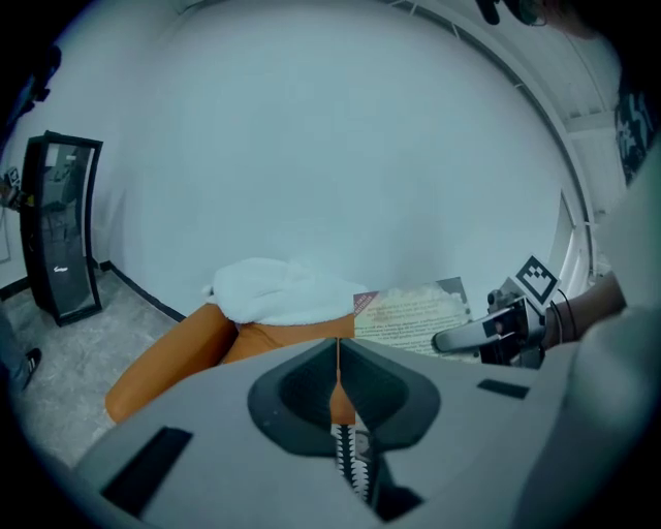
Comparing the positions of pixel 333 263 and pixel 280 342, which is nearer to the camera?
pixel 280 342

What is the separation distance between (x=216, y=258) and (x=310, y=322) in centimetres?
59.0

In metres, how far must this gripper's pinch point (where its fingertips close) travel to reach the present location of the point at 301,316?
0.381

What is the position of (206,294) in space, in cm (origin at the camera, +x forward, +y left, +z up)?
(42.7, 42.0, -10.3)

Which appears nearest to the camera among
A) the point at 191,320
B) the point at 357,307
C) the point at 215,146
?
the point at 357,307

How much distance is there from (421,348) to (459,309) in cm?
7.8

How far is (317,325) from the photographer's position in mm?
468

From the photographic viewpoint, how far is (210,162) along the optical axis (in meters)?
0.538

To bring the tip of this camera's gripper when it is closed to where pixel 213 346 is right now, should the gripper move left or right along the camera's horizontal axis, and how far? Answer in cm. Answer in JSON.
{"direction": "left", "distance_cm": 35.4}

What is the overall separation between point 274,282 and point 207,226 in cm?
49.5

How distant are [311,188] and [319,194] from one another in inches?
1.63

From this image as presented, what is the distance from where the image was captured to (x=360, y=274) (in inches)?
26.67

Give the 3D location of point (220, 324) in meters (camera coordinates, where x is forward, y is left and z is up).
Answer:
(0.401, 0.346, -0.188)

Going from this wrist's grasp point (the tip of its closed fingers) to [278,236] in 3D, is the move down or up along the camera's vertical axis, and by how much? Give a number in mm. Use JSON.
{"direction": "up", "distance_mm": 170}

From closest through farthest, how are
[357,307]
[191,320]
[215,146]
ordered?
[357,307] → [191,320] → [215,146]

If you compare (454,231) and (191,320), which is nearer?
(191,320)

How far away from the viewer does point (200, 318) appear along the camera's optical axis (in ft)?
1.221

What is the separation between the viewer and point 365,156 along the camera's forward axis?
1.847ft

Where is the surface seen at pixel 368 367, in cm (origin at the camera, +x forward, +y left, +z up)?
(7.5, -1.9, -5.7)

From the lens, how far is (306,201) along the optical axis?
595 millimetres

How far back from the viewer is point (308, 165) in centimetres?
55.6

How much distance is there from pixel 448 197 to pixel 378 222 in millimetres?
387

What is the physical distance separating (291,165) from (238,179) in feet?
0.808

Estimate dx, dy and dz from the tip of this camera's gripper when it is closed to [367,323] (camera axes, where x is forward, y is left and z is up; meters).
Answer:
(0.118, -0.044, -0.039)

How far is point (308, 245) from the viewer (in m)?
0.639

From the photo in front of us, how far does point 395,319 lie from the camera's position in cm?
21.5

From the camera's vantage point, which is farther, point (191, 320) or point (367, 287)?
point (367, 287)
